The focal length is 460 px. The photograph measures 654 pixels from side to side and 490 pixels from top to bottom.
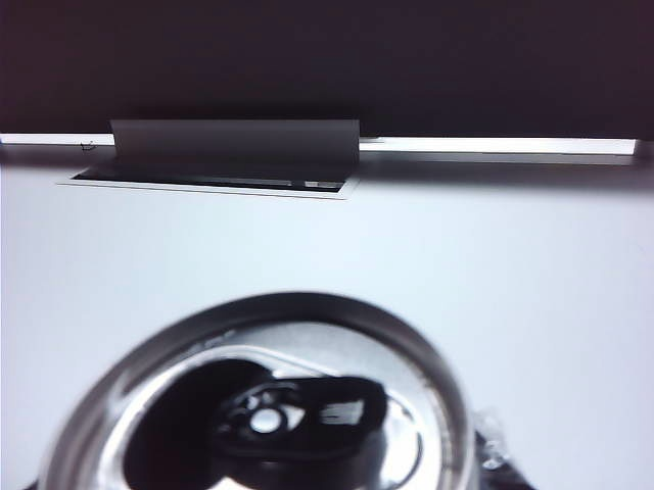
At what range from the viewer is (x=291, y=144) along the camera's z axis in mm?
569

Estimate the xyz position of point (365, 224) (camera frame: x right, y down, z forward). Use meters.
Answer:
(0.030, -0.018, 0.425)

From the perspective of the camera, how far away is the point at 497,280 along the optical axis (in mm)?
330

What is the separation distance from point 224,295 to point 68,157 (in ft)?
1.677

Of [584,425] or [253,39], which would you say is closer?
[584,425]

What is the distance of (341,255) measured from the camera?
37.9 centimetres

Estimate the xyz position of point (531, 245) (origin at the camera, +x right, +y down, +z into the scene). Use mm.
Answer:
(156, 1, 366)

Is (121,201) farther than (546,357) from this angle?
Yes

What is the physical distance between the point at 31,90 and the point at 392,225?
618 millimetres

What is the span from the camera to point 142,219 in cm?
47.8

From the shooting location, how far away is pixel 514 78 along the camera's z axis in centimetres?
48.3

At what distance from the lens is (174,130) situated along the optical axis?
614 millimetres

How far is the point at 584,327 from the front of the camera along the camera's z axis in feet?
0.917

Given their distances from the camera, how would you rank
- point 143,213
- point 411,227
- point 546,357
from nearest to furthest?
point 546,357 → point 411,227 → point 143,213

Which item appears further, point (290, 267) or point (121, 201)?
point (121, 201)

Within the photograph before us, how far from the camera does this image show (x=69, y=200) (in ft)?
1.797

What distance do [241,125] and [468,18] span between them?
11.16 inches

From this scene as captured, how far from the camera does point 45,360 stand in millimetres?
299

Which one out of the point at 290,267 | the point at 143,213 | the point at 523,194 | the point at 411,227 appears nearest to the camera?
the point at 290,267

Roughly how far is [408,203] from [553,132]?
0.611 ft

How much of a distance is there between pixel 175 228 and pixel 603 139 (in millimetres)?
456

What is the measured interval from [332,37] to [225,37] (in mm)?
136

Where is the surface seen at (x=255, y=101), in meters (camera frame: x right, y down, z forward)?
(-0.097, -0.180, 0.589)
